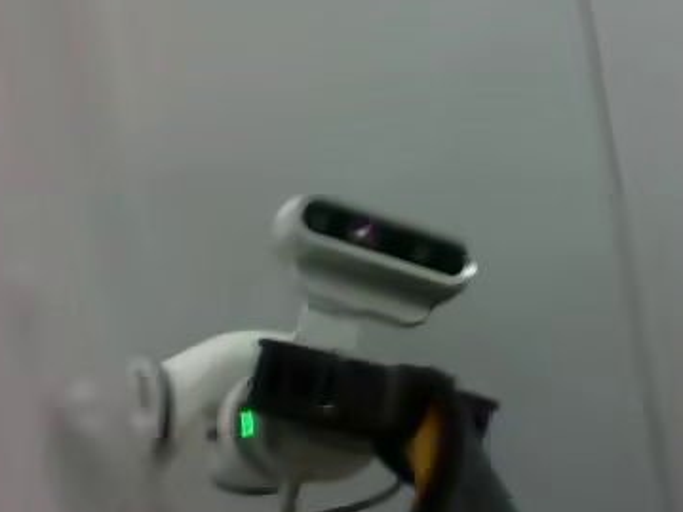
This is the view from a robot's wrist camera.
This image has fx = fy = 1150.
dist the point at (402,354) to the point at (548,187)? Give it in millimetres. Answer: 159mm
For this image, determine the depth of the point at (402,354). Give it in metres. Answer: 0.812m
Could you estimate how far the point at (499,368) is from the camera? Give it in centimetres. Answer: 81.8cm
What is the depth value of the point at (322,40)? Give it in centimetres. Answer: 79.2cm
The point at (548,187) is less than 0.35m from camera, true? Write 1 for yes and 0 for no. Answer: 0
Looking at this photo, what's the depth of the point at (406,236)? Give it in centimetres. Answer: 49.3cm
